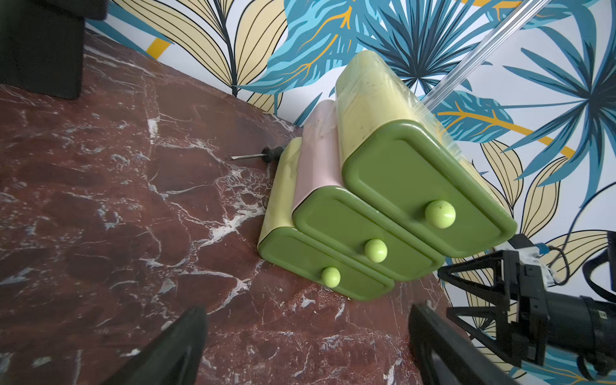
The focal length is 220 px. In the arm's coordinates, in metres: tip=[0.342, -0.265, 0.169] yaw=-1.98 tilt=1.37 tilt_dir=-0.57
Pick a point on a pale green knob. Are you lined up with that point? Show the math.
Pale green knob: pixel (330, 276)
Spot straight below the gripper: (189, 377)
Error right in the image ≈ 0.109 m
Error up in the image ≈ 0.093 m
Image right, in the arm's axes = (cos(yaw), sin(yaw)) = (cos(-1.98), sin(-1.98)) = (-0.398, -0.917)
Image up, in the arm's axes = (-sin(yaw), cos(yaw)) = (0.917, -0.398)
Move = error right × image right + error up × image up = 0.109 × (-0.398, -0.917) + 0.093 × (0.917, -0.398) = (0.042, -0.137) m
Target = tip + move = (0.342, -0.265) + (0.042, -0.137) = (0.384, -0.402) m
Length of the move = √(0.042² + (-0.137)²) = 0.143 m
Lined up (within 0.02 m)? 0.143 ≥ 0.02, so no
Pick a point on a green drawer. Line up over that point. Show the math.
Green drawer: pixel (334, 217)
Spot straight below the gripper: (189, 377)
Error right in the image ≈ 0.058 m
Error up in the image ≈ 0.106 m
Image right, in the arm's axes = (cos(yaw), sin(yaw)) = (cos(-1.98), sin(-1.98)) = (-0.398, -0.917)
Image up, in the arm's axes = (-sin(yaw), cos(yaw)) = (0.917, -0.398)
Move = error right × image right + error up × image up = 0.058 × (-0.398, -0.917) + 0.106 × (0.917, -0.398) = (0.074, -0.095) m
Target = tip + move = (0.342, -0.265) + (0.074, -0.095) = (0.416, -0.360) m
Length of the move = √(0.074² + (-0.095)²) = 0.120 m
Lined up before moving (within 0.02 m)? 0.120 ≥ 0.02, so no
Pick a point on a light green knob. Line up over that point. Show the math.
Light green knob: pixel (439, 210)
Spot straight below the gripper: (189, 377)
Error right in the image ≈ 0.107 m
Error up in the image ≈ 0.088 m
Image right, in the arm's axes = (cos(yaw), sin(yaw)) = (cos(-1.98), sin(-1.98)) = (-0.398, -0.917)
Image up, in the arm's axes = (-sin(yaw), cos(yaw)) = (0.917, -0.398)
Move = error right × image right + error up × image up = 0.107 × (-0.398, -0.917) + 0.088 × (0.917, -0.398) = (0.038, -0.133) m
Target = tip + move = (0.342, -0.265) + (0.038, -0.133) = (0.380, -0.398) m
Length of the move = √(0.038² + (-0.133)²) = 0.138 m
Lined up before moving (within 0.02 m)? 0.138 ≥ 0.02, so no
